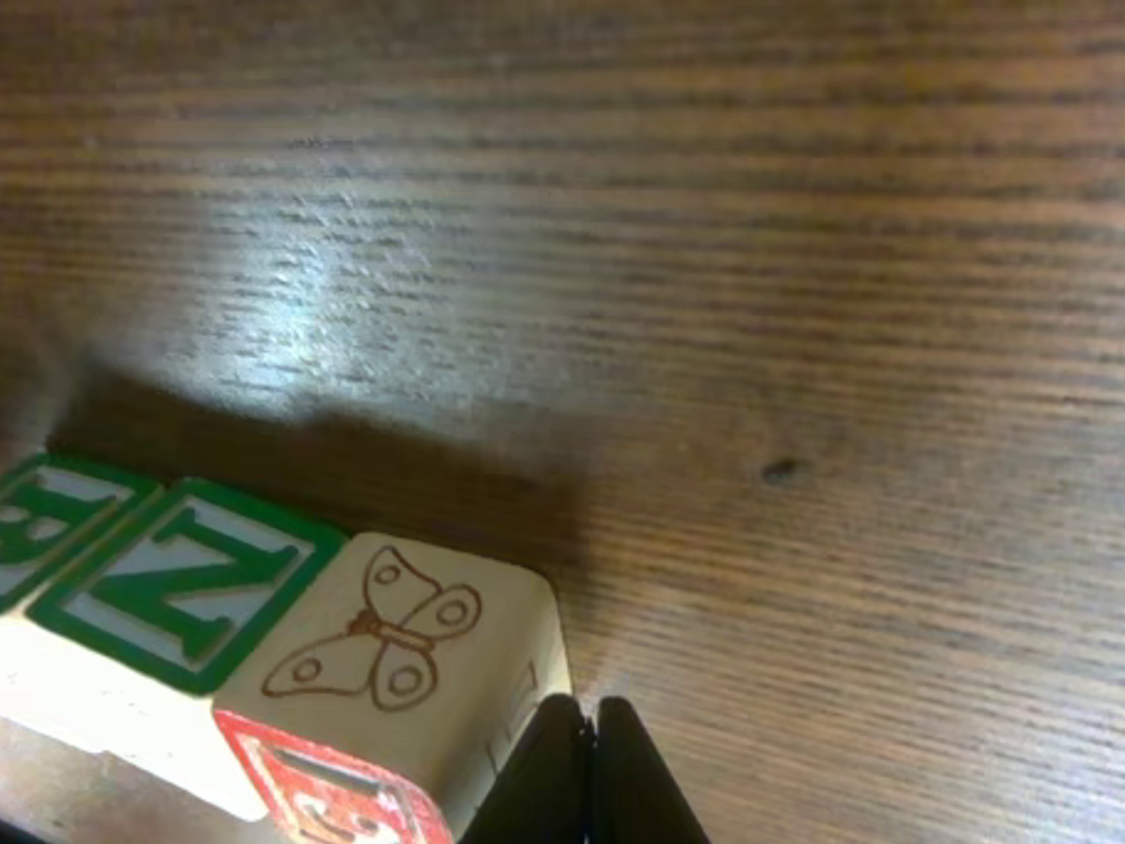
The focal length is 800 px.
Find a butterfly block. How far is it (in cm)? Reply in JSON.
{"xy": [378, 702], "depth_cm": 8.7}
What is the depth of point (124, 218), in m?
0.093
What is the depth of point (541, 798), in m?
0.068
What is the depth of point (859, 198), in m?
0.060
